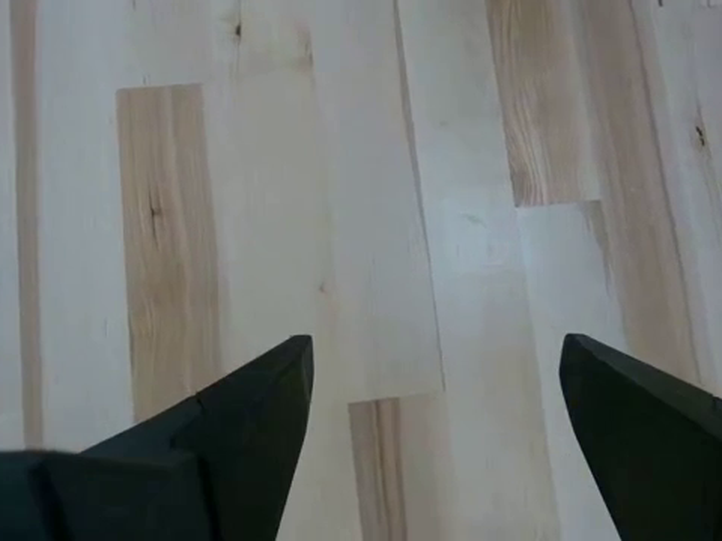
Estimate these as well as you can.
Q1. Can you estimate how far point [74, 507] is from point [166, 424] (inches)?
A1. Roughly 1.1 inches.

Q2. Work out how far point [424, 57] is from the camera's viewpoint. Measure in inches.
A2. It's roughly 9.3 inches from the lens.

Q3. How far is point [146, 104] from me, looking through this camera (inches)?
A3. I'd say 9.1 inches.

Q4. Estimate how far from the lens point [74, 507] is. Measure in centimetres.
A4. Looks like 4.0 centimetres.

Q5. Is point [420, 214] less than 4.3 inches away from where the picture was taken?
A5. No.

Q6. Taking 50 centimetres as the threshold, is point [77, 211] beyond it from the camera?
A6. No.

